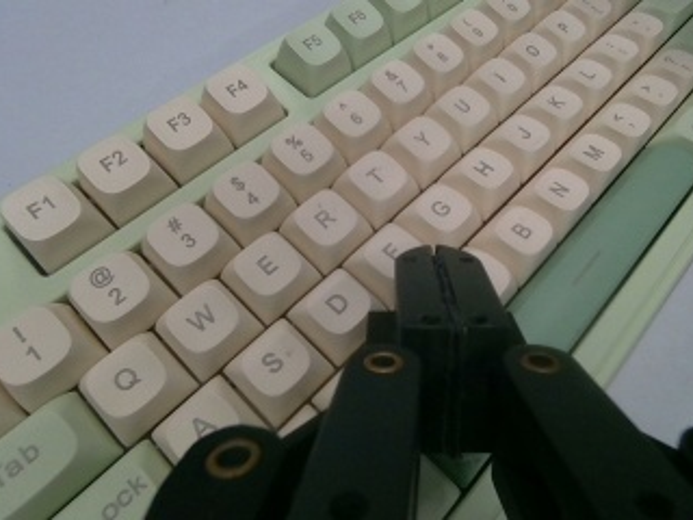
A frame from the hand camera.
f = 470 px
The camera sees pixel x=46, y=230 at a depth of 0.11 m.
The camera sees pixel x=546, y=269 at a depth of 0.12 m.
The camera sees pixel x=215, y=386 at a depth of 0.10 m.
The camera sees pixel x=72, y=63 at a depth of 0.20 m.
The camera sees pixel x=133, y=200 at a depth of 0.12 m.
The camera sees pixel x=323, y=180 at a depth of 0.13 m.
